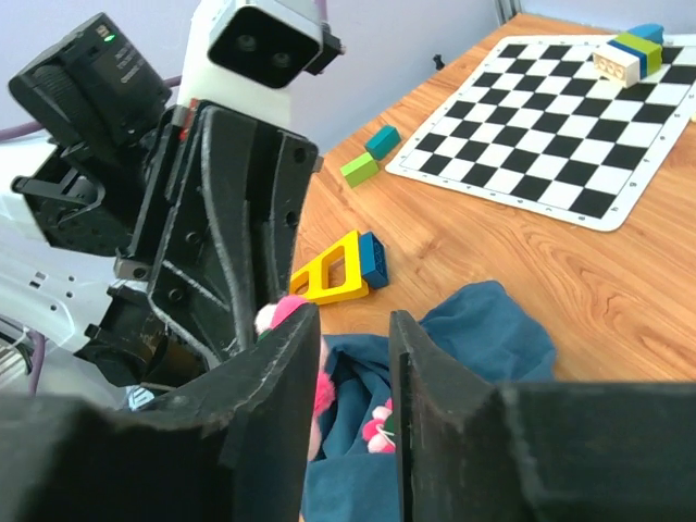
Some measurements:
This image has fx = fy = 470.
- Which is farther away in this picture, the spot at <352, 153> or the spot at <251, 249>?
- The spot at <352, 153>.
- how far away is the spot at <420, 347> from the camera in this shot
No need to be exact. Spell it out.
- Ten centimetres.
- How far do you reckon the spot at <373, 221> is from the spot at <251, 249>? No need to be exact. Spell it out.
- Forty-two centimetres.
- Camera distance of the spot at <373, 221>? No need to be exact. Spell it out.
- Sixty-three centimetres.
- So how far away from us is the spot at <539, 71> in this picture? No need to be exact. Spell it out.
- Sixty-seven centimetres.
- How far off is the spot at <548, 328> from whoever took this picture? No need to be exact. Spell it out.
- Forty-two centimetres.
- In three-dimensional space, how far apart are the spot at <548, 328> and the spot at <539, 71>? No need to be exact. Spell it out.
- Forty-three centimetres.
